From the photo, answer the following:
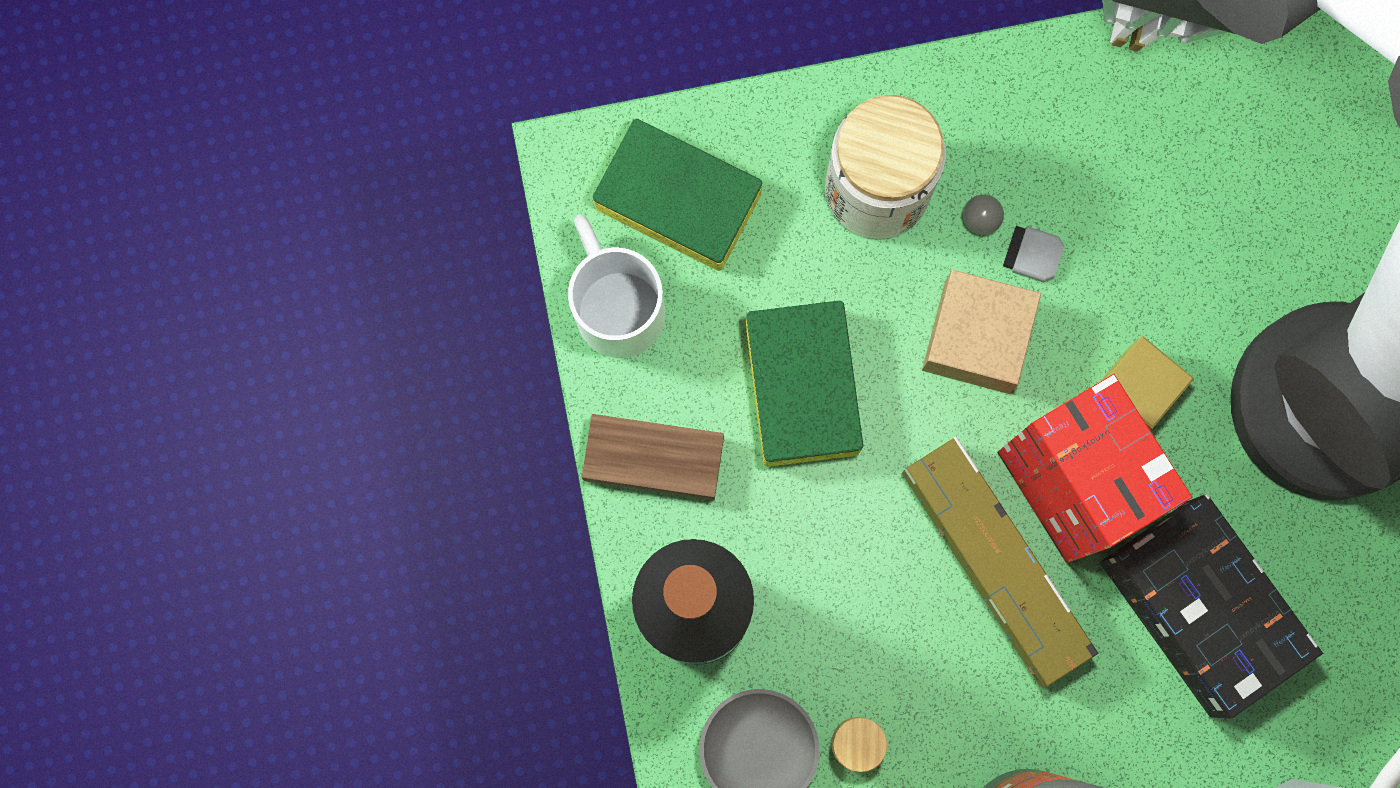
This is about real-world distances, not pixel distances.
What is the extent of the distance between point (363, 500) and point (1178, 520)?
45.90 inches

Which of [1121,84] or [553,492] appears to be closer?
[1121,84]

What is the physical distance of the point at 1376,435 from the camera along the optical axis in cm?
120.1

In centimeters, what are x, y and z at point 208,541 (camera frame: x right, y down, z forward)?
(-56.8, 17.0, 225.2)

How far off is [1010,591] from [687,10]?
46.15 inches

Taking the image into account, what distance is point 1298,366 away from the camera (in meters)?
1.240

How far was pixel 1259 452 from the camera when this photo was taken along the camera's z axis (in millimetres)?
1377

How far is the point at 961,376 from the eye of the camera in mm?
1399

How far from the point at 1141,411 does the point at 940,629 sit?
0.210 meters

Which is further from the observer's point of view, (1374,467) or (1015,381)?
(1015,381)

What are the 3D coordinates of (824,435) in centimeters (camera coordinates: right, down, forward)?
(8.8, 2.9, 137.6)

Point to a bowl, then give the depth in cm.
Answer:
(759, 742), 137.8 cm

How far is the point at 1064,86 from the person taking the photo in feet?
4.758

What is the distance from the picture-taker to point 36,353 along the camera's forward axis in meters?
2.287

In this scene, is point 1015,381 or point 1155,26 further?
point 1015,381

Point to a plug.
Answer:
(1034, 253)

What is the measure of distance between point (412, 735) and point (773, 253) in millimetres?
1000

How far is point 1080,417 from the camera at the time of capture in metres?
1.249

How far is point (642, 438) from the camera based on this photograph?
138.9 centimetres
